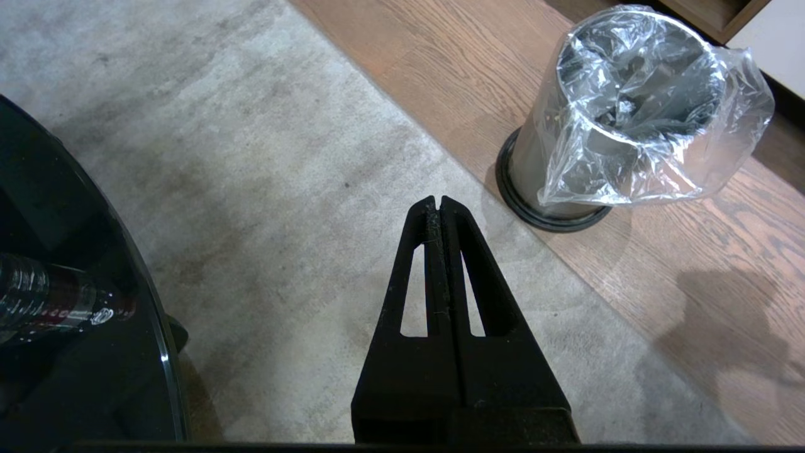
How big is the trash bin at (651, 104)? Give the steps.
Physical size: about 34.7 cm
Endpoints: (584, 228), (692, 30)
Size in the image = sqrt((692 - 584)^2 + (228 - 30)^2) = 226 px
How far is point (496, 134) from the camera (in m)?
0.833
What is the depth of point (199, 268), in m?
0.766
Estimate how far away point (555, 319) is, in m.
0.720
